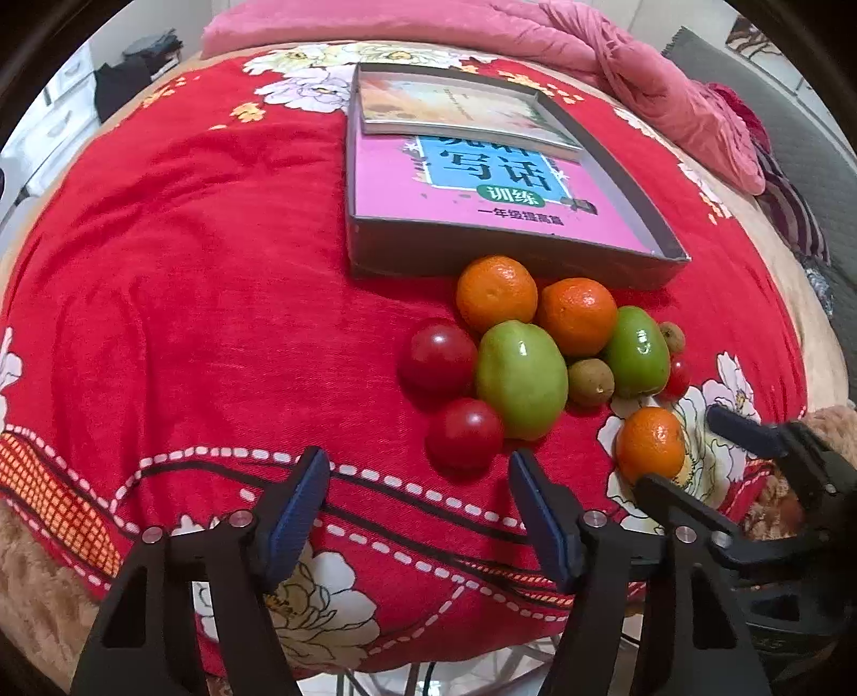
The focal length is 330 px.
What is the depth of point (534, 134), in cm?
23.6
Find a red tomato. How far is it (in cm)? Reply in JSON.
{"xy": [464, 434], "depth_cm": 12.0}
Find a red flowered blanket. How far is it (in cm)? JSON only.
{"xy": [215, 300], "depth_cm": 13.5}
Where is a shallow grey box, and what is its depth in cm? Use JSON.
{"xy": [482, 252], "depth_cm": 14.8}
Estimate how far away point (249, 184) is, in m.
0.181
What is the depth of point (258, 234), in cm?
15.6
